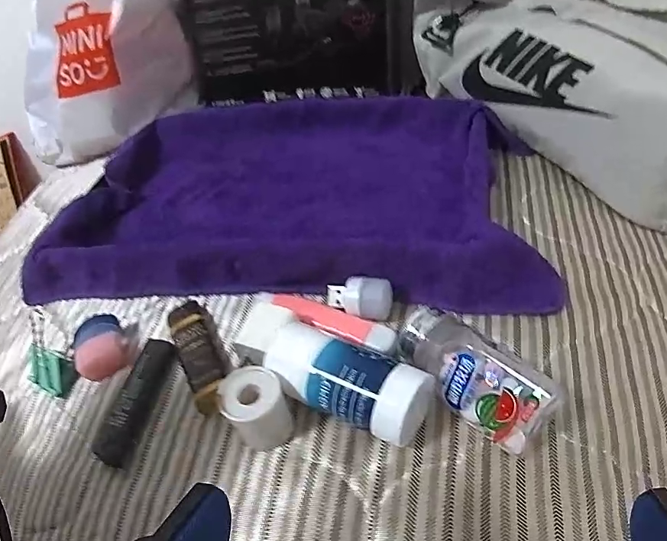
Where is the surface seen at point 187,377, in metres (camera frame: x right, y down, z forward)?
(-0.081, 0.054, 0.243)

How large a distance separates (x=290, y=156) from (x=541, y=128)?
0.681 ft

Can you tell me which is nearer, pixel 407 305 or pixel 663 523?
pixel 663 523

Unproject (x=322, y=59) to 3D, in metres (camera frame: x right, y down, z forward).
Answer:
(-0.019, -0.215, 0.446)

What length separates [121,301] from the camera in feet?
1.031

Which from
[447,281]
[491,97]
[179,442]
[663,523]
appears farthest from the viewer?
[491,97]

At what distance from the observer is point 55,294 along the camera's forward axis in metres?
0.330

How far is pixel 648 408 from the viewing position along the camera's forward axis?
0.622 feet

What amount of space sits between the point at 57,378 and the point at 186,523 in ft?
0.752

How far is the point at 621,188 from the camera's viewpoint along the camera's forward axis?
0.935 ft

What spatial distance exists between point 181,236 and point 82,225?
97mm

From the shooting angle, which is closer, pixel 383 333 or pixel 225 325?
pixel 383 333

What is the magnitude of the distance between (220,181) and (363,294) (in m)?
0.203

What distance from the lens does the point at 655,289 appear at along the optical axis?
9.68 inches

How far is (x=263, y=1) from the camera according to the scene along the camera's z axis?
16.26 inches

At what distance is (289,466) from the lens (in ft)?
0.670

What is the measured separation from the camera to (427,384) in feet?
0.632

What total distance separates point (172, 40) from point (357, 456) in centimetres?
45.5

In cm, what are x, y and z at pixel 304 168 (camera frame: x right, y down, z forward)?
(-2.6, -8.5, 38.6)

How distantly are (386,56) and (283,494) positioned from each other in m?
0.398

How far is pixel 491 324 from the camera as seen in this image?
0.246m

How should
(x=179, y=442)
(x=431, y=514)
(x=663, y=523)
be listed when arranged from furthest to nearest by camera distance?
(x=179, y=442)
(x=431, y=514)
(x=663, y=523)

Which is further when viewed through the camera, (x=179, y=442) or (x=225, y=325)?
(x=225, y=325)
